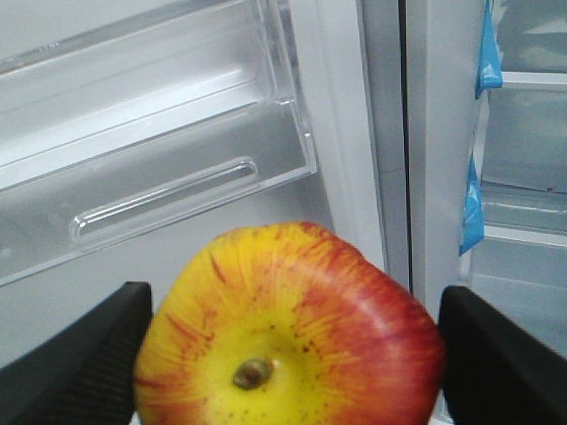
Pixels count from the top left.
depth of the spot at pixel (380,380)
9.0 centimeters.
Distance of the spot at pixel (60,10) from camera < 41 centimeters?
yep
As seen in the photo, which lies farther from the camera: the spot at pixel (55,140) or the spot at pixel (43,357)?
The spot at pixel (55,140) is further away.
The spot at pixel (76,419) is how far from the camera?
Depth: 8.2 centimeters.
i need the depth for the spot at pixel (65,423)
Its depth is about 7.8 centimeters.
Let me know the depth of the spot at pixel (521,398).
Depth: 8.1 centimeters.
